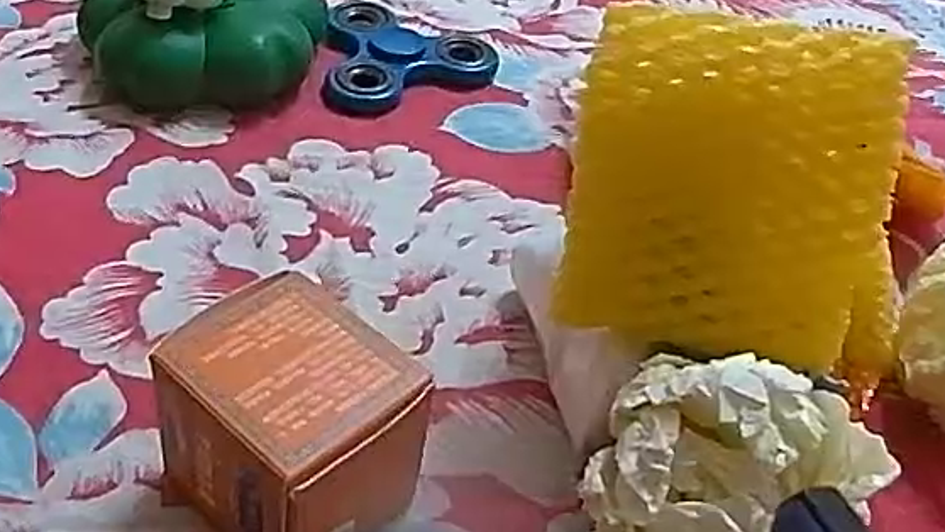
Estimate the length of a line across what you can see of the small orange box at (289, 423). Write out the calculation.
Physical size ≈ 6.5 cm
Edges: (190, 322), (387, 523)
Size in the image = √((387 - 190)² + (523 - 322)²) = 281 px
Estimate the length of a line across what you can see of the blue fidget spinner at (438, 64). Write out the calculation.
Physical size ≈ 5.8 cm
Edges: (348, 58), (498, 69)
Size in the image = √((498 - 348)² + (69 - 58)²) = 150 px
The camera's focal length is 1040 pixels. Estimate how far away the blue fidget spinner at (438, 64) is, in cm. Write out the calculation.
Distance from the camera = focal length × physical size / size in the image = 1040 × 5.8 / 150 = 40.2 cm
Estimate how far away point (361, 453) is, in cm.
21.3
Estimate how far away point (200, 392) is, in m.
0.215
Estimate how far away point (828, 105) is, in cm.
22.1
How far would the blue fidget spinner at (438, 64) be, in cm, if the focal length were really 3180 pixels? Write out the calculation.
Distance from the camera = focal length × physical size / size in the image = 3180 × 5.8 / 150 = 123.0 cm
